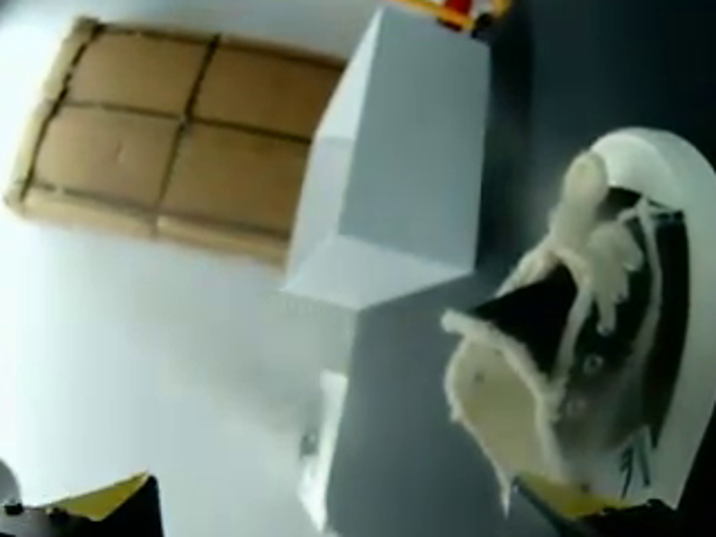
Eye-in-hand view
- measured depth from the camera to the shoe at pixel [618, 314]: 17 centimeters.
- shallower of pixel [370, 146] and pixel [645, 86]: Pixel [645, 86].
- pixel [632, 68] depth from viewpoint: 28 centimeters.
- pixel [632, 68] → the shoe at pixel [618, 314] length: 21 centimeters.
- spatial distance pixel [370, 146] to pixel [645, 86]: 26 centimeters.
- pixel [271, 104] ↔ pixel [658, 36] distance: 149 centimeters.
